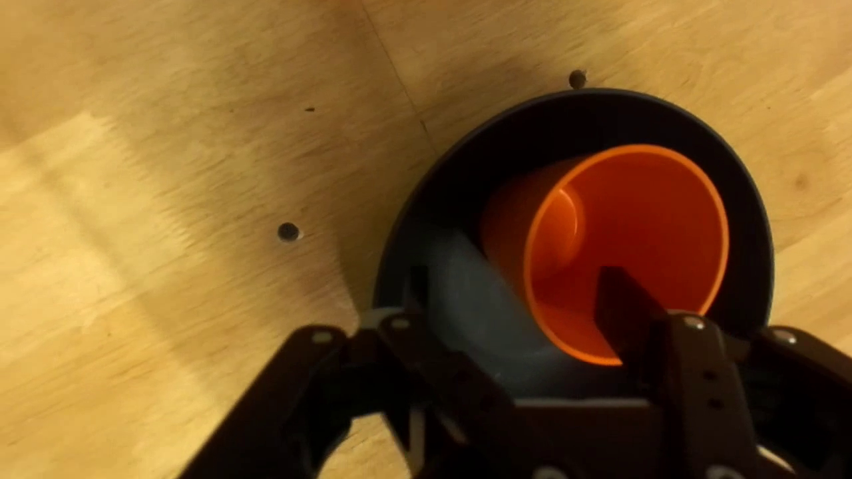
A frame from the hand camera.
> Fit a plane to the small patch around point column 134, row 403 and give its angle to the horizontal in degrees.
0°
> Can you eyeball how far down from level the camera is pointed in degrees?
75°
